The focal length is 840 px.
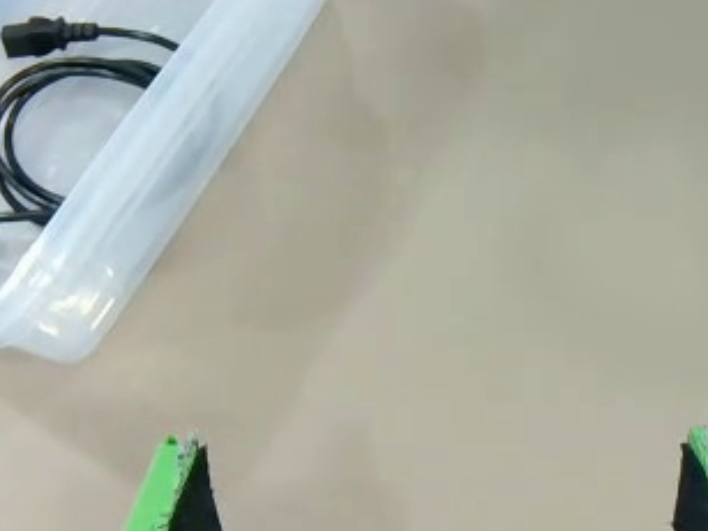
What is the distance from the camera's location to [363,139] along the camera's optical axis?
47.0cm

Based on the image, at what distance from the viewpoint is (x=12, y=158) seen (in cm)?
46.8

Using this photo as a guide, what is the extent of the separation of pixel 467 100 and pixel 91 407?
0.886 ft

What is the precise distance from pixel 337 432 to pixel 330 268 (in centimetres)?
8.7

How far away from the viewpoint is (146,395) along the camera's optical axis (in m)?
0.430

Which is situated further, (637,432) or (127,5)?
(127,5)

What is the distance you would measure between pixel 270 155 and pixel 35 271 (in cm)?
17.4

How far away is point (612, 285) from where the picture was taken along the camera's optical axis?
418 mm

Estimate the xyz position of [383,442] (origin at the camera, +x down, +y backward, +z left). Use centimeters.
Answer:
(8.6, -40.4, -1.4)

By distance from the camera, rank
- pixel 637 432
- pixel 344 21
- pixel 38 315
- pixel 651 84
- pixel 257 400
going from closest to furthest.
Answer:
pixel 38 315
pixel 637 432
pixel 257 400
pixel 651 84
pixel 344 21

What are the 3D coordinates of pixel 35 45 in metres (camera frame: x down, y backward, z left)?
(-0.136, -0.494, 0.204)

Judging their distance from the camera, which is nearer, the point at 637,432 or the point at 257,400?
the point at 637,432

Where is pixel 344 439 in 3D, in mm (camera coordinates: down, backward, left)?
(86, -408, 5)

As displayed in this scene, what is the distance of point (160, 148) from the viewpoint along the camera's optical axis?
0.380 metres

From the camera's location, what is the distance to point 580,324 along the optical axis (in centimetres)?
41.3

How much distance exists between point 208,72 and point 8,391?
0.693 feet

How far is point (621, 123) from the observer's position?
0.452 m

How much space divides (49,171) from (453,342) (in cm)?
25.8

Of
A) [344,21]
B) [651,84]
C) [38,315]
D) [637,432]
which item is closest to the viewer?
[38,315]

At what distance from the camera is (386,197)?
0.454m

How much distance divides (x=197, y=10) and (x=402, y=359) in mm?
260

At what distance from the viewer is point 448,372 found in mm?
414

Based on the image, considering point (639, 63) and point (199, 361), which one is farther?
point (639, 63)
